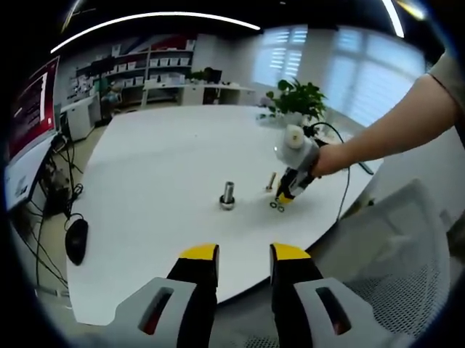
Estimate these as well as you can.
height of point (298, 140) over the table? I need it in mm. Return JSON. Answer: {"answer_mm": 195}
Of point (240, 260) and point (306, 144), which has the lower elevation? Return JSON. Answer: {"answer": "point (240, 260)"}
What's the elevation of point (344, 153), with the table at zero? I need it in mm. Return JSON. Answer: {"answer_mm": 199}
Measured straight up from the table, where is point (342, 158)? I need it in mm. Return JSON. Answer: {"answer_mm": 189}
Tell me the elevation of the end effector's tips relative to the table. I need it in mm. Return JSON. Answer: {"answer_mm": 163}
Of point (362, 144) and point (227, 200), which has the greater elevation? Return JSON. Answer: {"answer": "point (362, 144)"}
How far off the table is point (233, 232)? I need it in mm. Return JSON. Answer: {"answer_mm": 0}
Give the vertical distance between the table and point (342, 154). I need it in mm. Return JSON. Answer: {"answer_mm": 195}
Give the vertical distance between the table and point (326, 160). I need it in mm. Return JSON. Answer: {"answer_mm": 170}
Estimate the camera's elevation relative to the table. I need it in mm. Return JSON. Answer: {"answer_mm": 278}
